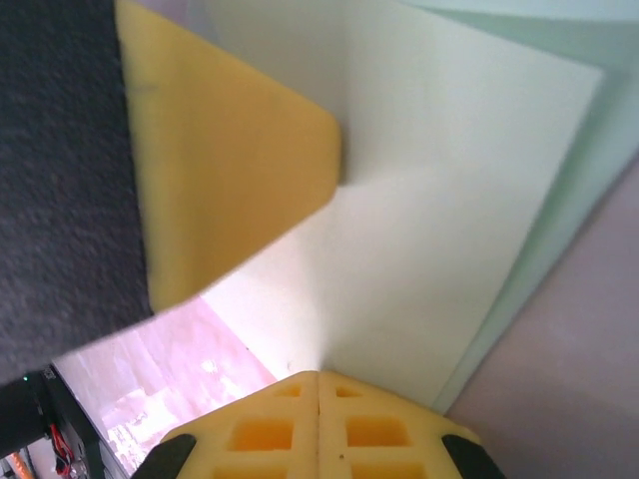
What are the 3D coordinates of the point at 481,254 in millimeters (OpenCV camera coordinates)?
(25, 2, 60)

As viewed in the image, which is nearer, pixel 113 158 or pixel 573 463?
pixel 113 158

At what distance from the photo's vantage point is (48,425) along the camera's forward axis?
326 mm

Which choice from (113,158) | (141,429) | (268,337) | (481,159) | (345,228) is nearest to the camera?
(113,158)

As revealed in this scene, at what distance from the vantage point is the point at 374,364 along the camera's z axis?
8.0 centimetres

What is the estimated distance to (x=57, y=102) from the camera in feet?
0.108

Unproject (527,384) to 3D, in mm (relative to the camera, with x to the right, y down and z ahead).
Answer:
(32, 22, 60)

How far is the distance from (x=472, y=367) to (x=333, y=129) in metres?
0.047

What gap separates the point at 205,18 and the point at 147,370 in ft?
0.470

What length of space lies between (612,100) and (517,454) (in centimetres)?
5.5

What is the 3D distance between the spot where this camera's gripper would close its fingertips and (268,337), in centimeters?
2.1

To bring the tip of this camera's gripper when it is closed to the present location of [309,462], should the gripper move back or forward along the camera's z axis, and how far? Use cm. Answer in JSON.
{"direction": "back", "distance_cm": 3.7}

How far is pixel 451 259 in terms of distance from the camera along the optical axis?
0.209ft

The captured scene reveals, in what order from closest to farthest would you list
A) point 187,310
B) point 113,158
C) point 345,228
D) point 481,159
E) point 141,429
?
point 113,158, point 481,159, point 345,228, point 187,310, point 141,429

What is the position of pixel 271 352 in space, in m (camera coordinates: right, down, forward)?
(-0.013, 0.029, 0.105)

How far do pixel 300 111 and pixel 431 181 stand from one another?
0.023 m

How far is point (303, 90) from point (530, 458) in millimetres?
76

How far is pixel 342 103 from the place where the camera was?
7.1 centimetres

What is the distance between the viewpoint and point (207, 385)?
13.5 centimetres

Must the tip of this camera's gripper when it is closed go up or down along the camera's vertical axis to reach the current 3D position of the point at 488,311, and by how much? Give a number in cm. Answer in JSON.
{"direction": "up", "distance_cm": 2.5}

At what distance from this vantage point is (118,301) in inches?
1.58

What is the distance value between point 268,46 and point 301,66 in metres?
0.010

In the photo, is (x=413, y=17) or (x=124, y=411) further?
(x=124, y=411)

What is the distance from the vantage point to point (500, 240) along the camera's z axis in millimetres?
58

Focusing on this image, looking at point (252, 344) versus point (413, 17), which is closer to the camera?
point (413, 17)

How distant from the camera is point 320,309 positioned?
0.288ft

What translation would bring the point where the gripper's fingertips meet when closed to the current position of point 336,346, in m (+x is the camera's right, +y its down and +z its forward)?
(0.003, -0.013, -0.006)
